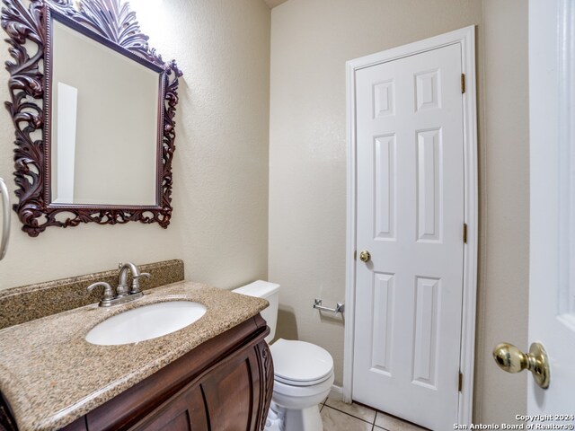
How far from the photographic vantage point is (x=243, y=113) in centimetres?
167

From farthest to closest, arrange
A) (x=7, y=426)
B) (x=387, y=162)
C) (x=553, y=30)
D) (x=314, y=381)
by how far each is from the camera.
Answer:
(x=387, y=162) → (x=314, y=381) → (x=7, y=426) → (x=553, y=30)

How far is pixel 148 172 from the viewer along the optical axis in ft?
3.74

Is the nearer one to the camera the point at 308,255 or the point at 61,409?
the point at 61,409

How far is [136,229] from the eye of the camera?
1.10 m

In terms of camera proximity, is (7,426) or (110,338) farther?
(110,338)

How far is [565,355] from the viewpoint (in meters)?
0.36

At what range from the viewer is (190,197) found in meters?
1.33

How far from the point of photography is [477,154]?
1275 mm

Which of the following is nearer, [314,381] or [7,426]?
[7,426]

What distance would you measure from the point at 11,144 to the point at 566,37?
1315 mm

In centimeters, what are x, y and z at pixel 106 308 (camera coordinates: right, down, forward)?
(-63, 32, 88)

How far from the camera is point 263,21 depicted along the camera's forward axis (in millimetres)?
1868

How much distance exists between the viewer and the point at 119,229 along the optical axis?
41.2 inches

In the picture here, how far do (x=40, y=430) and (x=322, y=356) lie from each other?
1198 millimetres

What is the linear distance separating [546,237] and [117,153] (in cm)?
132

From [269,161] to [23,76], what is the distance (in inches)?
52.4

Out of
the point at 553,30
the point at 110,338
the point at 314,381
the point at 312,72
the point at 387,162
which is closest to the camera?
the point at 553,30

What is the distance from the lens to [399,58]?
4.80 feet

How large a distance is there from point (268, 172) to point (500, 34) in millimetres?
1437

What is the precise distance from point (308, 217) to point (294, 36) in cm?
133

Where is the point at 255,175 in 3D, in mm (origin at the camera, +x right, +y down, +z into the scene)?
(-226, -283, 1786)

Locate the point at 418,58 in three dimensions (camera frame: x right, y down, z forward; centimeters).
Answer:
(73, -88, 142)
